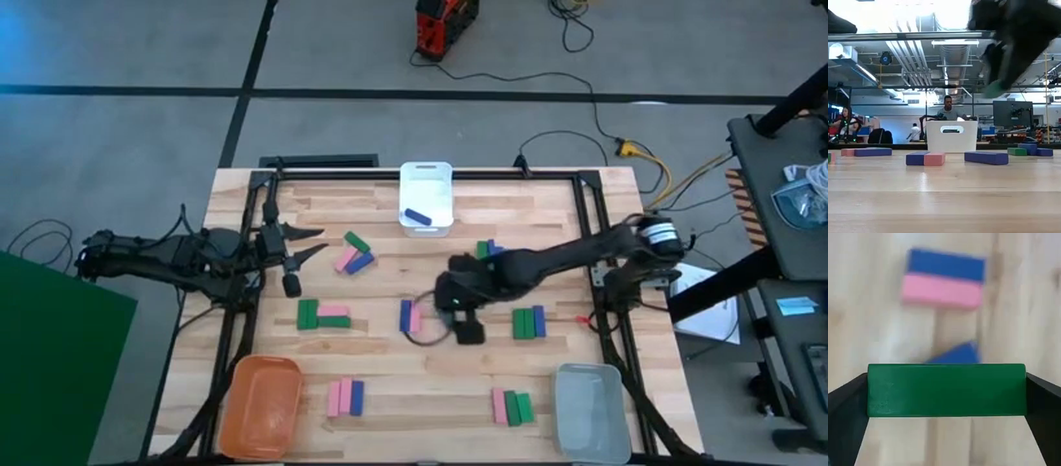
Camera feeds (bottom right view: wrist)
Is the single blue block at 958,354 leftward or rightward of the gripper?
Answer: right
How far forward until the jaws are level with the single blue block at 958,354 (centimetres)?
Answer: about 8.6 centimetres
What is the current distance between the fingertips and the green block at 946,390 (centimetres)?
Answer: about 1.8 centimetres
